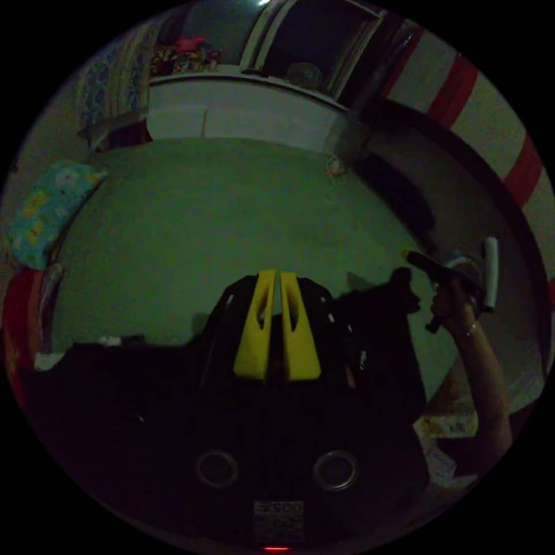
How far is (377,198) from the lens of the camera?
3.372 feet

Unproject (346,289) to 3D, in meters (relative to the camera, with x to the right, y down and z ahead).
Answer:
(0.220, 0.022, 0.507)

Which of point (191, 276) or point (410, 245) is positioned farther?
point (410, 245)

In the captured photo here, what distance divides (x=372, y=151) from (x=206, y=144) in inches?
60.54

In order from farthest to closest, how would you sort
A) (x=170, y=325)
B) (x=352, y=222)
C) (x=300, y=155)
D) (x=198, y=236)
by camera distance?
1. (x=300, y=155)
2. (x=352, y=222)
3. (x=198, y=236)
4. (x=170, y=325)

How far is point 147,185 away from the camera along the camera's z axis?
0.495 meters

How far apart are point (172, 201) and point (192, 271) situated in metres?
0.336

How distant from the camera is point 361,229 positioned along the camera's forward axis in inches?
28.05

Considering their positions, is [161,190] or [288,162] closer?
[161,190]

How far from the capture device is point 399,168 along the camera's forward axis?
0.981 m

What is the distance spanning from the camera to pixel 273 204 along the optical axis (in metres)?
0.610

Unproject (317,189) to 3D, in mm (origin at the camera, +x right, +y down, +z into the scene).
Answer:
(206, -505, 783)

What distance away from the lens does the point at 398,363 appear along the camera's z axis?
41.5 cm

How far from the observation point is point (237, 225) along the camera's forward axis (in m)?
0.507

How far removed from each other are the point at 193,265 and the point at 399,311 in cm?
71.4

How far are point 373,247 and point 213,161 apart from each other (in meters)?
0.936

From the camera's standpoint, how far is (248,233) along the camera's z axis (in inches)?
19.73

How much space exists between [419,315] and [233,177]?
106.2cm

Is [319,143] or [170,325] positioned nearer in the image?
[170,325]

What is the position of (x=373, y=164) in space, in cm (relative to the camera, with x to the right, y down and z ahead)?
(85.4, -107.7, 110.0)

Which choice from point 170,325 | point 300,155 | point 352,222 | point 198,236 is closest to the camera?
point 170,325

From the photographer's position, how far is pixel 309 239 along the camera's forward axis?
22.36 inches

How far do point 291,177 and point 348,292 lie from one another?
686mm
